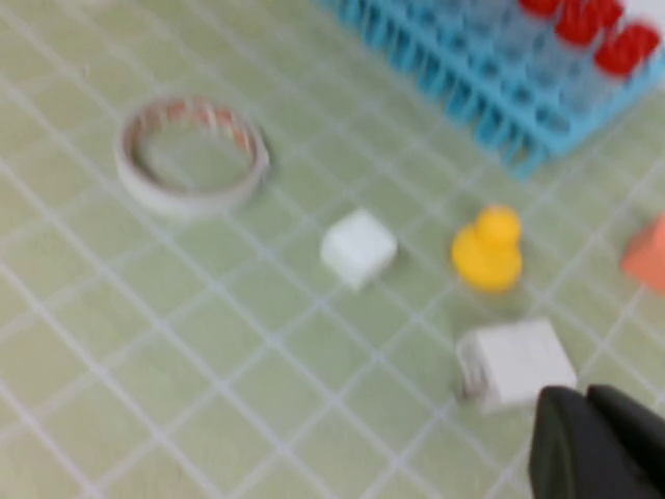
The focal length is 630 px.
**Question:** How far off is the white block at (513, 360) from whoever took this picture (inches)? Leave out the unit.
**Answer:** 14.3

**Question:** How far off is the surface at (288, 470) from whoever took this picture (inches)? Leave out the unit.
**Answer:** 13.0

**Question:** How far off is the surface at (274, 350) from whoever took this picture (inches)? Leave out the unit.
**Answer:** 14.4

